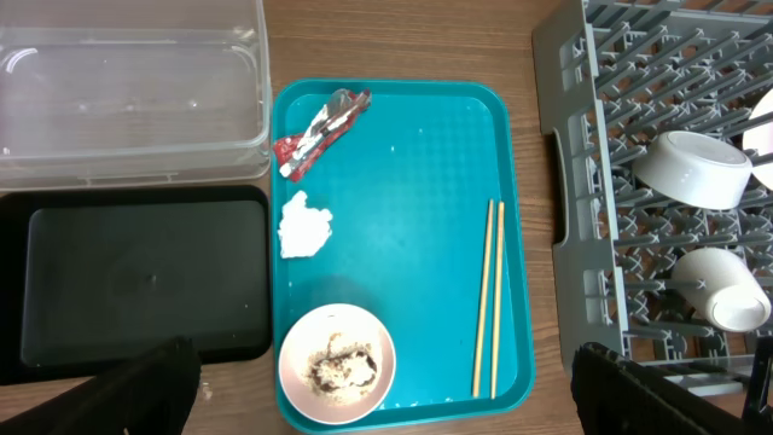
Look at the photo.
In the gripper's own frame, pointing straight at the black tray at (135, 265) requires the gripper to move down.
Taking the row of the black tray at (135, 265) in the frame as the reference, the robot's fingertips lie below it.
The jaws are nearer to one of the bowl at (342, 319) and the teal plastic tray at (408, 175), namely the bowl.
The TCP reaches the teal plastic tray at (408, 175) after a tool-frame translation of 3 centimeters to the right, 10 centimeters down and 40 centimeters forward.
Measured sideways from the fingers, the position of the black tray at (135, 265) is 28 centimeters to the left.
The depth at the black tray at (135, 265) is 43 centimeters.
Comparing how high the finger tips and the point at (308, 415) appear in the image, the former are higher.
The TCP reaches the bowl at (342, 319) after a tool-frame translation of 5 centimeters to the left, 22 centimeters down and 27 centimeters forward.
